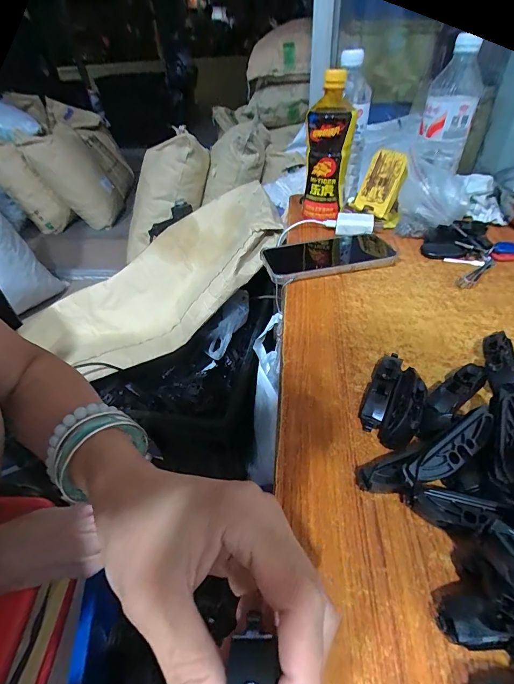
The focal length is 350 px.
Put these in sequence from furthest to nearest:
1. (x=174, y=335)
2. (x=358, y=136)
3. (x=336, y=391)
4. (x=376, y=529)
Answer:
(x=174, y=335), (x=358, y=136), (x=336, y=391), (x=376, y=529)

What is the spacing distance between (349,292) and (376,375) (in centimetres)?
14.4

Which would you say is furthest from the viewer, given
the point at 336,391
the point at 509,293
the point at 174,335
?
the point at 174,335

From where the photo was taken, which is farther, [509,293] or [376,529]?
[509,293]

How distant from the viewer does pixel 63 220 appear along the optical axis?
212.7 cm

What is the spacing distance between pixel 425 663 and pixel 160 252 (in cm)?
80.2

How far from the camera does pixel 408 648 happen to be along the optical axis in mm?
167

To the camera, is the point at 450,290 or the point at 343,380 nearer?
the point at 343,380

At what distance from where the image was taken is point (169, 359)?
82.3 cm

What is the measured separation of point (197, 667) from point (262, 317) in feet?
2.670

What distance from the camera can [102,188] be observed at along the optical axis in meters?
2.140

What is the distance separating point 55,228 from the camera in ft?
7.024

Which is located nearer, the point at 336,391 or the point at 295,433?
the point at 295,433

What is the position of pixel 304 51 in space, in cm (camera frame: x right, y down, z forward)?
(20.7, -126.2, 150.2)

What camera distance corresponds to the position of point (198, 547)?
131 mm

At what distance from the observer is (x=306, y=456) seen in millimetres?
249

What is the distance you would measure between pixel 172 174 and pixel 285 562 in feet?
4.856

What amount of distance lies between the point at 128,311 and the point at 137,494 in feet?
2.331

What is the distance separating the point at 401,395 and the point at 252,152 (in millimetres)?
1315

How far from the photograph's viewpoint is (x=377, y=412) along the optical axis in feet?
0.856

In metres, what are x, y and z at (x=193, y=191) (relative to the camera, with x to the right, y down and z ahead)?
(-0.266, -0.628, 1.444)

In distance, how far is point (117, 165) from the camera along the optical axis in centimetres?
249.9

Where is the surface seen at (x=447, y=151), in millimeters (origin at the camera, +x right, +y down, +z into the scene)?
(293, -294, 532)
